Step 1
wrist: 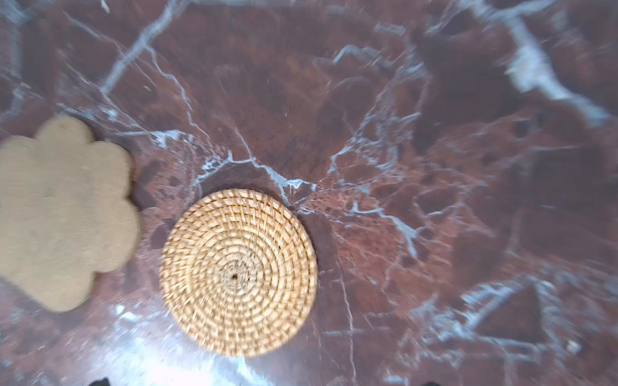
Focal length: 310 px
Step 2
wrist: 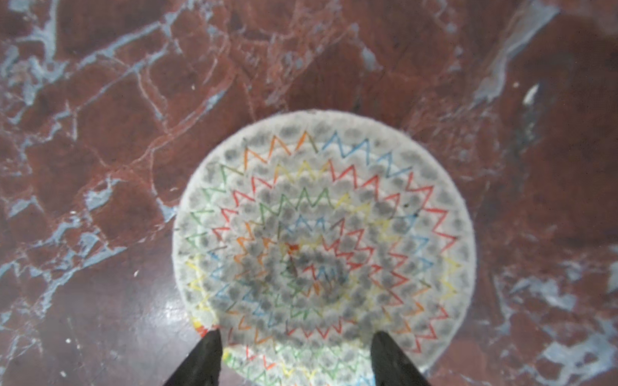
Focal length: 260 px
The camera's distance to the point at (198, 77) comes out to 0.085 metres.
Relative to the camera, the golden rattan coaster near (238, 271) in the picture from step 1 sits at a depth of 0.200 metres.
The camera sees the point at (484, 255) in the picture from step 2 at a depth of 0.095 metres.
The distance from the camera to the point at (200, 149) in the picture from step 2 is 0.089 metres.
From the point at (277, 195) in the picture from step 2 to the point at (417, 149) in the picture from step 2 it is 0.046 metres.
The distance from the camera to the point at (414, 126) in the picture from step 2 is 0.087 metres.
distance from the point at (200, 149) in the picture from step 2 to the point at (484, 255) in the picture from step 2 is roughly 0.107 metres
